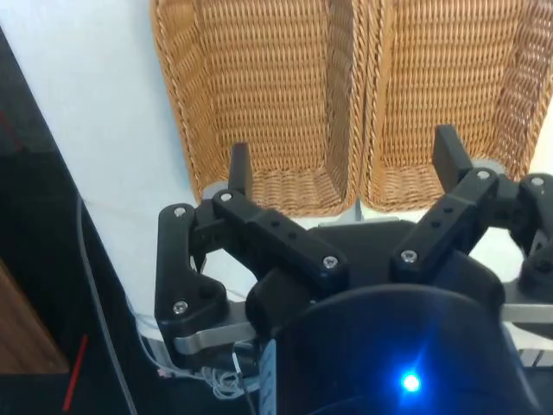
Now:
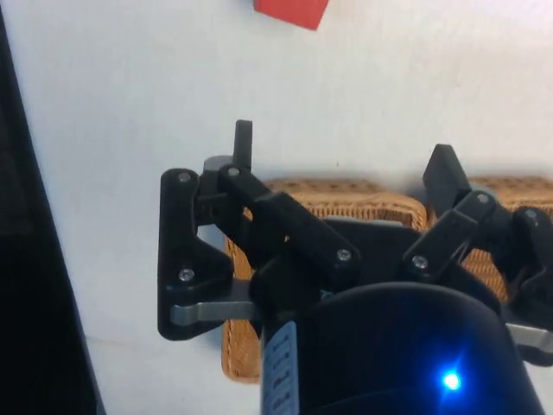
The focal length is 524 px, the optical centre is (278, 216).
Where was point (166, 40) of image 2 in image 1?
out of view
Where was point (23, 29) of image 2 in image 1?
out of view
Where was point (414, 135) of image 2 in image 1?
out of view
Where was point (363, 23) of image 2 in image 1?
out of view
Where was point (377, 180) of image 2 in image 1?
out of view
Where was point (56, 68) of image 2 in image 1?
out of view
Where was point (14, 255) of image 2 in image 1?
out of view
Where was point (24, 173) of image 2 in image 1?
out of view
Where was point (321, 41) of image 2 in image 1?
out of view
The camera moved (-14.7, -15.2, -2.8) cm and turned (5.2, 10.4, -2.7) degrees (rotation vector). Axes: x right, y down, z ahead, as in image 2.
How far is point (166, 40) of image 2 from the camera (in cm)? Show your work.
Same point in image 1: out of view, so can't triangulate
Depth by eye ≈ 44.4 cm
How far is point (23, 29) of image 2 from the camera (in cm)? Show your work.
Same point in image 1: out of view, so can't triangulate
Depth by eye ≈ 42.9 cm
